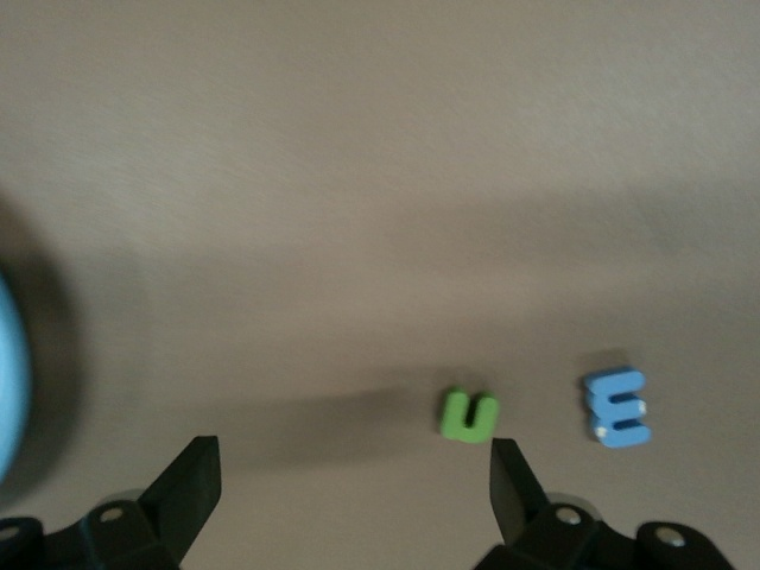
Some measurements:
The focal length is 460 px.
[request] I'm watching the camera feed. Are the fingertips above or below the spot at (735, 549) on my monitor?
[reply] above
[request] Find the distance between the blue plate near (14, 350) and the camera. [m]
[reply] 0.189 m
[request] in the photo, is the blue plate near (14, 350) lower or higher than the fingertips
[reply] higher
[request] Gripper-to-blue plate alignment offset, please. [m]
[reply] left: 0.143 m, up: 0.035 m
